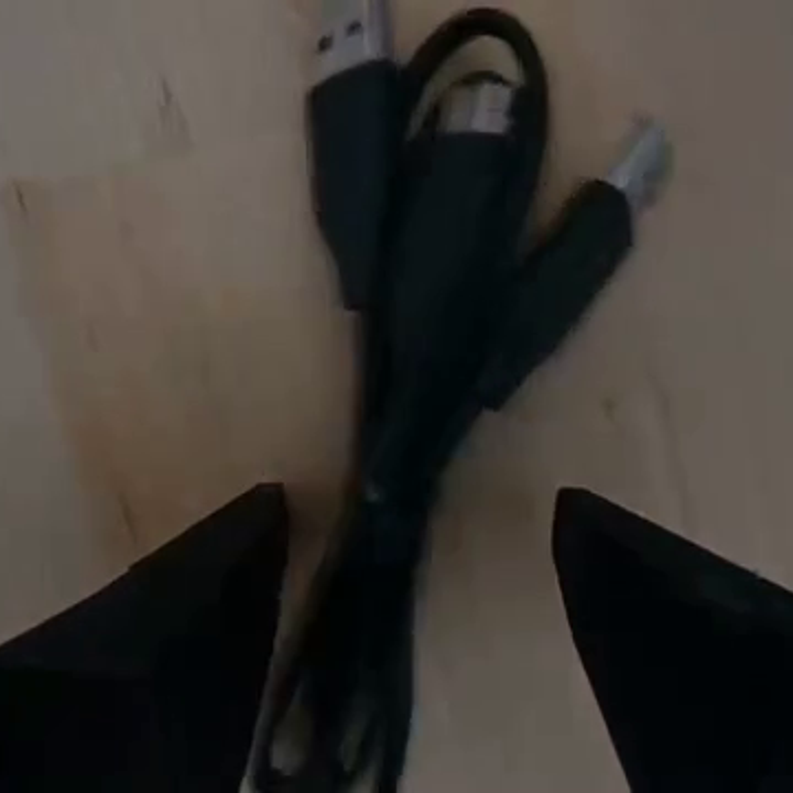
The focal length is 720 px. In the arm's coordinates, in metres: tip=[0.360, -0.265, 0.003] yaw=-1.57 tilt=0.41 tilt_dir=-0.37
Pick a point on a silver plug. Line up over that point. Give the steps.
Silver plug: pixel (637, 175)
Spot straight below the gripper: (431, 527)
Error right in the picture ≈ 0.034 m
Error up in the picture ≈ 0.056 m
Picture right, in the arm's axes = (cos(yaw), sin(yaw)) = (cos(-1.57), sin(-1.57)) = (0.001, -1.000)
Picture up, in the arm's axes = (-sin(yaw), cos(yaw)) = (1.000, 0.001)
Move = error right * picture right + error up * picture up = 0.034 * (0.001, -1.000) + 0.056 * (1.000, 0.001) = (0.056, -0.034) m
New position = tip + move = (0.360, -0.265) + (0.056, -0.034) = (0.416, -0.299) m
Length of the move = sqrt(0.056^2 + (-0.034)^2) = 0.066 m
Lined up before the move (within 0.02 m)? 0.066 >= 0.02, so no
